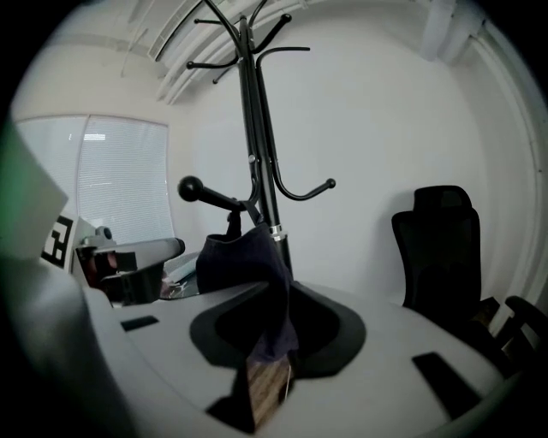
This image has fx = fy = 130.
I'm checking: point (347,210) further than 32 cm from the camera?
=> yes
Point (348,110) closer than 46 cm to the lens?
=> no
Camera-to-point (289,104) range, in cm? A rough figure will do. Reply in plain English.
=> About 73 cm from the camera.
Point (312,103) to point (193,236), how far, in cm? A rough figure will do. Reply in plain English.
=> The distance is about 166 cm.
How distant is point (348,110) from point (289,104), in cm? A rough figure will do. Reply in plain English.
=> approx 40 cm
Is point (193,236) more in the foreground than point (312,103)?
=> no
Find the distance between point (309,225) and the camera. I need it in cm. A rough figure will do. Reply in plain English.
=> Depth: 81 cm.
